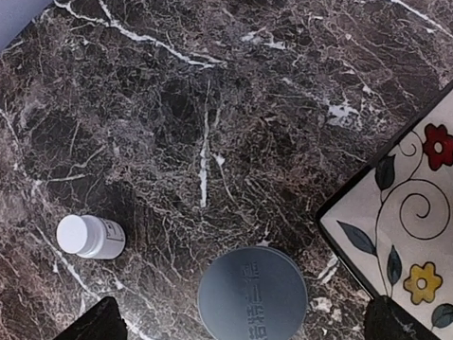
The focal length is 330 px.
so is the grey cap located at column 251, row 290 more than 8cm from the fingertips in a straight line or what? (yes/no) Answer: No
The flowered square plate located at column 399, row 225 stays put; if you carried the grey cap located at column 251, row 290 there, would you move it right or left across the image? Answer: Right
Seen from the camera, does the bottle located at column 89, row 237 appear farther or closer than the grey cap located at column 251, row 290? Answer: Farther
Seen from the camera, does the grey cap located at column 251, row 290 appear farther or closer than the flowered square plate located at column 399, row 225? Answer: Closer
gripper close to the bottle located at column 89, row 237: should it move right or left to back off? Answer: Right
